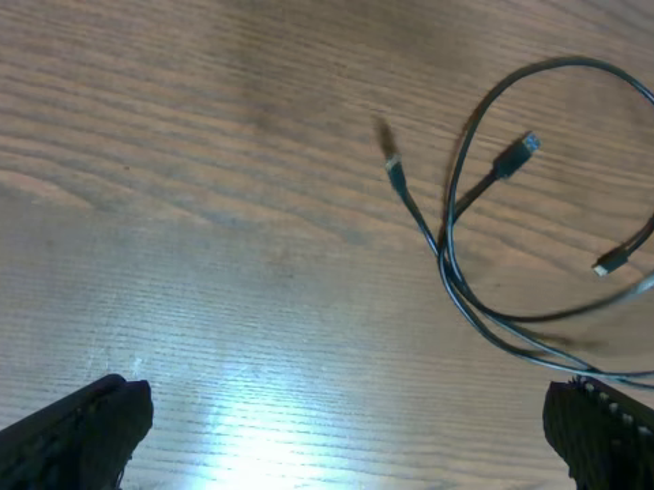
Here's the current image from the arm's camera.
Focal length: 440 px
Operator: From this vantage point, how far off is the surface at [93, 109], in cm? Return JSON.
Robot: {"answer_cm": 27.7}
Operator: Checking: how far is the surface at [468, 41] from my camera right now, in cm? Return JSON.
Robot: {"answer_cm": 31.2}
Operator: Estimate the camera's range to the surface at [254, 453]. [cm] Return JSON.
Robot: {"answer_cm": 31.8}
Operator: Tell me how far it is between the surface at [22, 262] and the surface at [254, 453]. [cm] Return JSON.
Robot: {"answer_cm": 19.7}
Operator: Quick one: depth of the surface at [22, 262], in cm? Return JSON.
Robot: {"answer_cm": 28.0}
